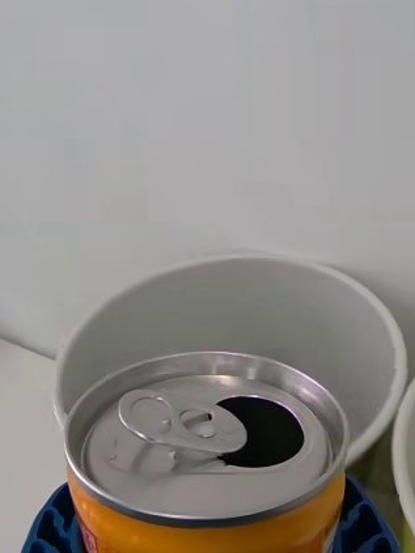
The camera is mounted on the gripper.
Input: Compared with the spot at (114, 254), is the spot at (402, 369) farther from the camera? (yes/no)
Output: no
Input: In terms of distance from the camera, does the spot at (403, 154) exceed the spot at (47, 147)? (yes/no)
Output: no
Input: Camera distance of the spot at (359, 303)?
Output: approximately 33.0cm
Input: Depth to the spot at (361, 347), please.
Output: approximately 32.6cm
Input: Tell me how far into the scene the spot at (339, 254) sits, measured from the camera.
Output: approximately 35.4cm
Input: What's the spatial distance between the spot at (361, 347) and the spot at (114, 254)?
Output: approximately 24.9cm
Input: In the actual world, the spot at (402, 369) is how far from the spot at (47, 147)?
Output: approximately 33.9cm
